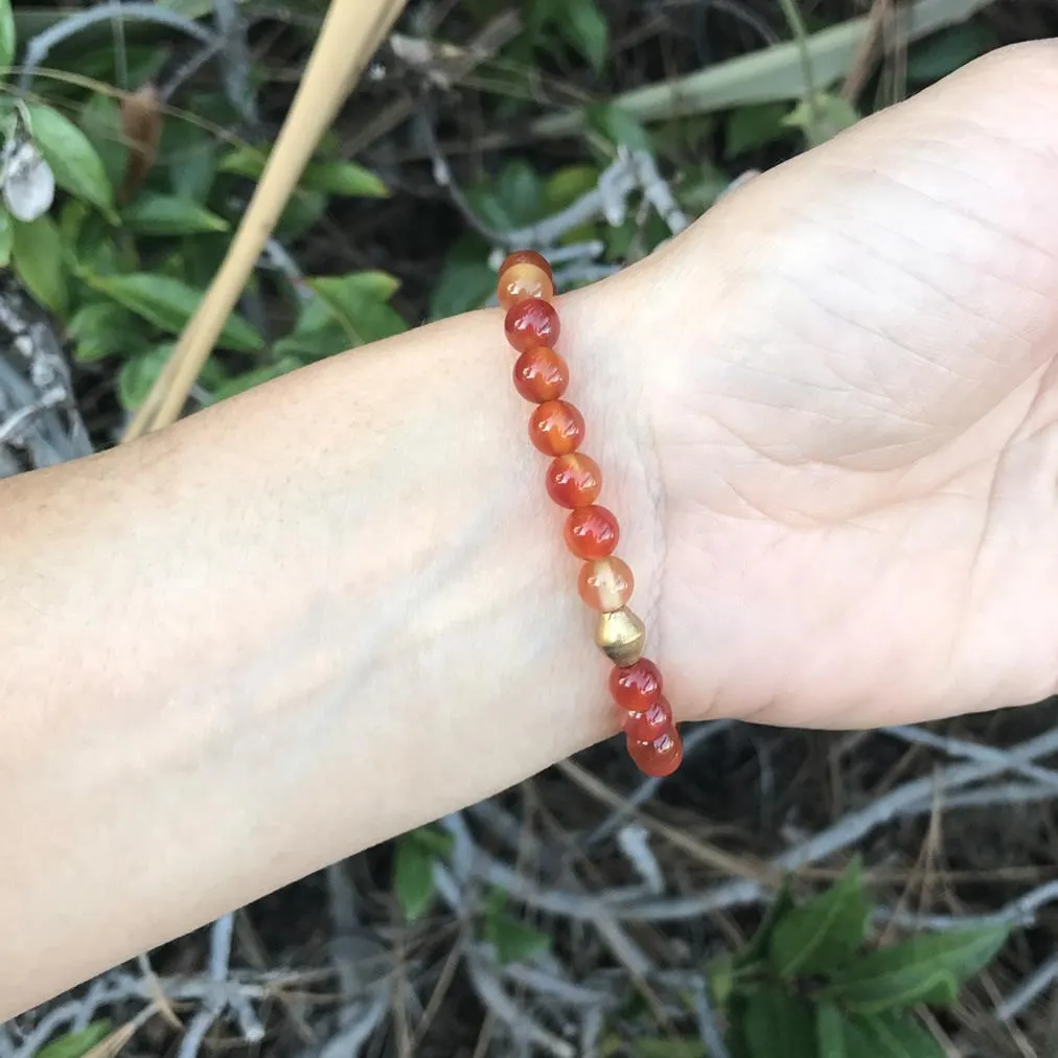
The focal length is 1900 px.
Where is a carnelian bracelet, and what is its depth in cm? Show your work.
Position in the image: (582, 508)
Edges: (514, 254), (663, 775)
Size in pixels = √((663 − 514)² + (775 − 254)²) = 542 px
True size ≈ 6.7 cm
Distance from the camera = focal length × true size ÷ size in pixels = 1900 × 6.7 ÷ 542 = 23.5 cm
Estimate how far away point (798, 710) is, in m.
0.260
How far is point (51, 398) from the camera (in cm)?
26.7
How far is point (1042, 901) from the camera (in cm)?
29.6
